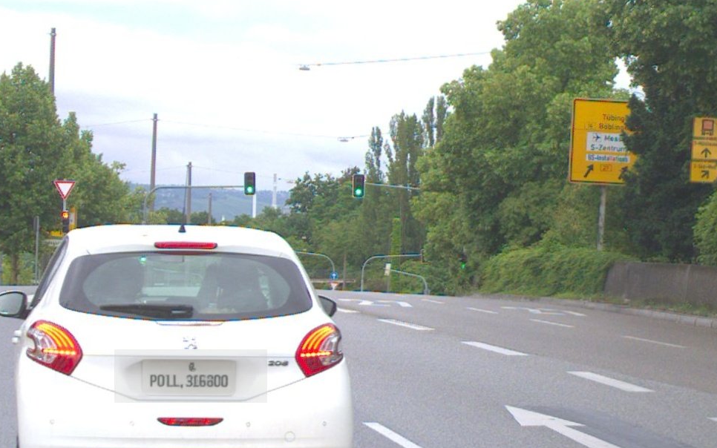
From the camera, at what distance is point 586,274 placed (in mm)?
57913

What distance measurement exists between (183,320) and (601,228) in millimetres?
56058

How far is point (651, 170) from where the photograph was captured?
60.2 meters

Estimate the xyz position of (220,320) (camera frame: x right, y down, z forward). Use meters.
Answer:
(-0.64, 0.44, 11.80)

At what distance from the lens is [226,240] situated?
13109mm

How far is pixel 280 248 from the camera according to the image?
41.8 ft

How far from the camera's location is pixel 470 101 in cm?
7937

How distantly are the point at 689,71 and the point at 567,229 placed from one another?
25.8 metres

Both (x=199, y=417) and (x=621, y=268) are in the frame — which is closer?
(x=199, y=417)

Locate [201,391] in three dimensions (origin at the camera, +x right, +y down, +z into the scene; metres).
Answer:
(-0.73, 0.77, 11.82)

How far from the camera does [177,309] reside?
1184cm

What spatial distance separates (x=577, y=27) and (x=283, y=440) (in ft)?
223

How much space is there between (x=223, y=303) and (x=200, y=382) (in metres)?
0.41

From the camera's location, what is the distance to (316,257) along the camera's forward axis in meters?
12.8

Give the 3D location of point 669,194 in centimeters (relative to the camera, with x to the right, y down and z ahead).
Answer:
(677, -64, 5536)

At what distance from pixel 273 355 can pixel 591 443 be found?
640 centimetres

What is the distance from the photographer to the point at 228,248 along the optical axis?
12.5 metres

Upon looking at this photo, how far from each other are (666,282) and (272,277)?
39.1m

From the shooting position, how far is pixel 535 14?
7943 centimetres
